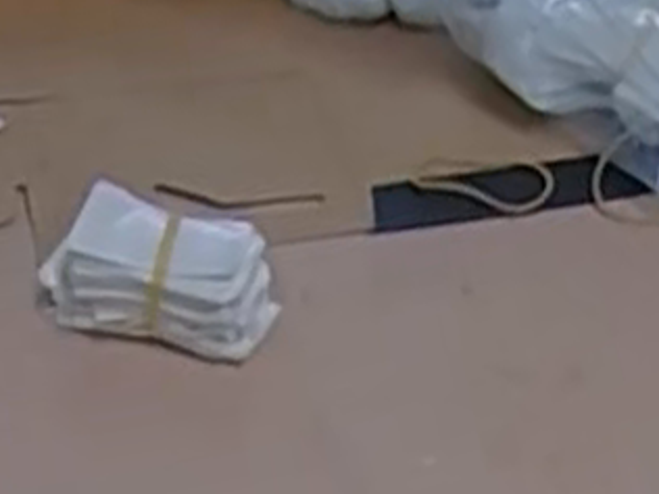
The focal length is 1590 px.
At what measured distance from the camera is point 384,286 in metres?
0.542

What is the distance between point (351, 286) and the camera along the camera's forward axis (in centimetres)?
54.4

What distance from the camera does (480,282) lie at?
0.544 metres

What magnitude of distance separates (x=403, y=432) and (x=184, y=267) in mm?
87

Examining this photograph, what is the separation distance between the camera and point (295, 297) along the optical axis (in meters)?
0.535

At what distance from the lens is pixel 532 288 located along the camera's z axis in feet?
1.764

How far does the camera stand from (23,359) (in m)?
0.520

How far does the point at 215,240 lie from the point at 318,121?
0.106 m

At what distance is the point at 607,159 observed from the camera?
22.61 inches

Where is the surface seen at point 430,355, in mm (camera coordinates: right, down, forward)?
(33, 35, 516)

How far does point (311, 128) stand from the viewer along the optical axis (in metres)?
0.602

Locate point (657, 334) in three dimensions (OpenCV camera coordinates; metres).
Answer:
(0.108, 0.029, 0.519)

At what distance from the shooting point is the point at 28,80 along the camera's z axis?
0.633 m

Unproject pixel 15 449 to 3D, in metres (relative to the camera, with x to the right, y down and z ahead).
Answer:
(-0.096, 0.062, 0.491)
